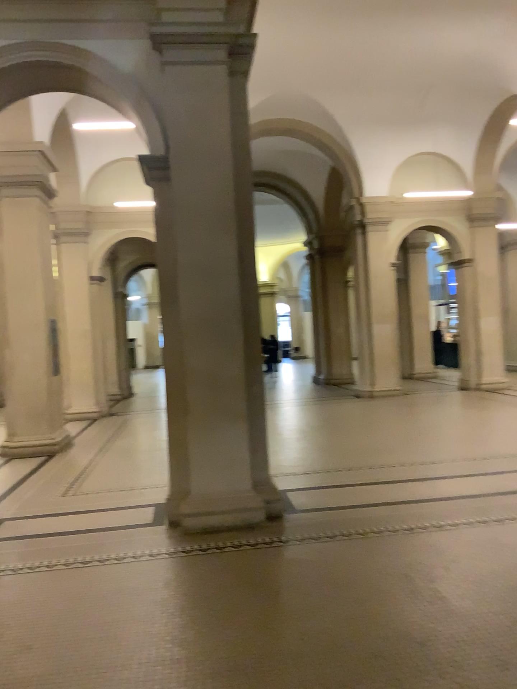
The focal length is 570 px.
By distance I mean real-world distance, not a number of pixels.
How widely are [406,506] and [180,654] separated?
8.50ft

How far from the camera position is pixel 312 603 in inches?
131

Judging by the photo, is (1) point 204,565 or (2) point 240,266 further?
(2) point 240,266

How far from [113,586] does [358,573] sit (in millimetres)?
1582

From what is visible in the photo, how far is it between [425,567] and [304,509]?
4.76ft

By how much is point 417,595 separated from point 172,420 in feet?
8.00

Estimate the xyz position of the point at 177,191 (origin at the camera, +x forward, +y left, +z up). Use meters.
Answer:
(4.85, 0.68, 1.24)

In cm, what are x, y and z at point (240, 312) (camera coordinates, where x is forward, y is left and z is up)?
(484, 15, 21)

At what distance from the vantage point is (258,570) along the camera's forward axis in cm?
381

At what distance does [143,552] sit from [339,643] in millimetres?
1875

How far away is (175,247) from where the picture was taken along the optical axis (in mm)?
4828

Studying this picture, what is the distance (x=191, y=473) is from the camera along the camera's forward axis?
4.86 meters

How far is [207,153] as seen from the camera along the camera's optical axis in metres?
4.88

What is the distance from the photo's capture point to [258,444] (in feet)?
16.2

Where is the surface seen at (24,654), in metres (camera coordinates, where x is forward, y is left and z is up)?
(2.91, 1.19, -1.62)

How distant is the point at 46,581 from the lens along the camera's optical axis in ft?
12.6

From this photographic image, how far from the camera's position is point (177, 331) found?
16.0 feet

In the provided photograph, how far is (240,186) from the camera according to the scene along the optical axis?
4863mm

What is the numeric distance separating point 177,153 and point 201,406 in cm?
217
